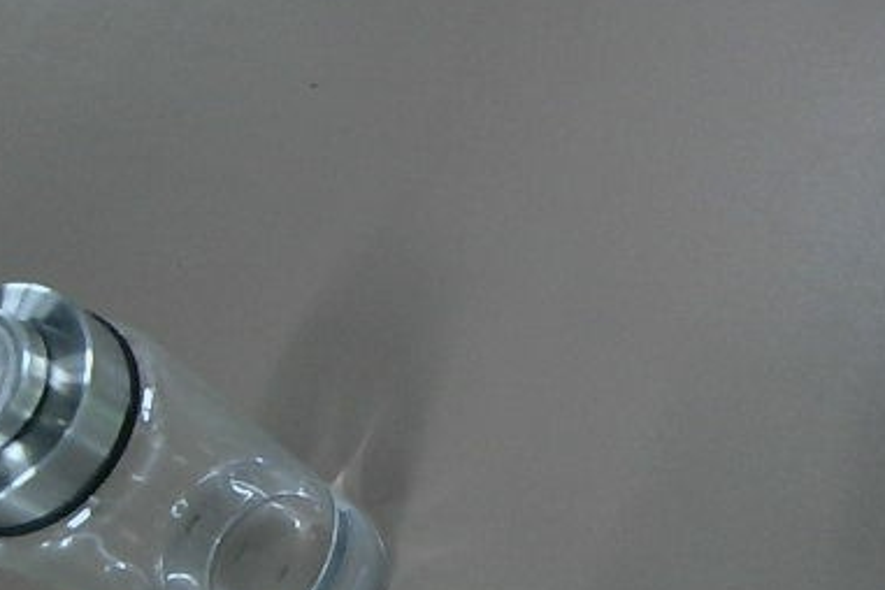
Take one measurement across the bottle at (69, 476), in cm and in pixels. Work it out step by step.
Actual size ≈ 5.8 cm
Edges: (23, 573), (140, 333)
Size in the image = sqrt((140 - 23)^2 + (573 - 333)^2) = 267 px
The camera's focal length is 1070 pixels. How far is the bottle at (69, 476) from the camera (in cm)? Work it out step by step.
Distance = focal length * actual size / size in the image = 1070 * 5.8 / 267 = 23.2 cm
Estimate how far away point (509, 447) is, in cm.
37.3
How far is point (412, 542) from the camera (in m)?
0.37
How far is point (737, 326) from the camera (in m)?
0.37
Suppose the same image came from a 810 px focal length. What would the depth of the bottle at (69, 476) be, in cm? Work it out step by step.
Distance = focal length * actual size / size in the image = 810 * 5.8 / 267 = 17.6 cm
